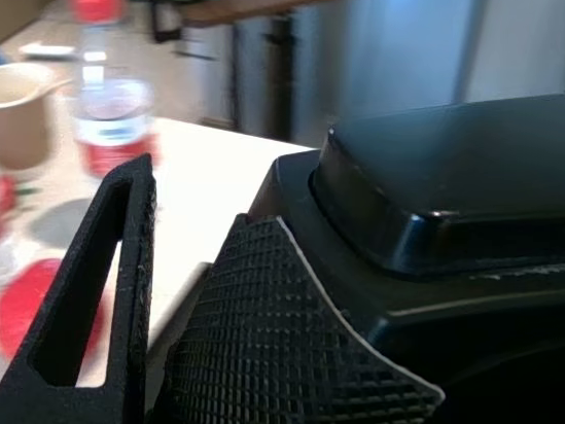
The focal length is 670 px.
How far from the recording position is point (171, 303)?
1.697 ft

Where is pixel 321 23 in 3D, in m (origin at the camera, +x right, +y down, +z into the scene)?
(0.110, -0.554, 1.997)

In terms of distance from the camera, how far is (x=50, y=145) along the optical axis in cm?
63.6

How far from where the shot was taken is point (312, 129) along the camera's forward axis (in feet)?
7.245

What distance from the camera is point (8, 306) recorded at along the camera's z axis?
42.5 centimetres

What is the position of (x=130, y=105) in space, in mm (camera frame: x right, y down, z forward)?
(-118, -83, 508)

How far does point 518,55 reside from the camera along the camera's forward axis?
1895 mm

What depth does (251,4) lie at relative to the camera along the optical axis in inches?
45.18

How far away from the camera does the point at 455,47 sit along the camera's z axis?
1957 mm

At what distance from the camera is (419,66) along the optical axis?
2027 mm

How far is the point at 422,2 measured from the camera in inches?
75.43
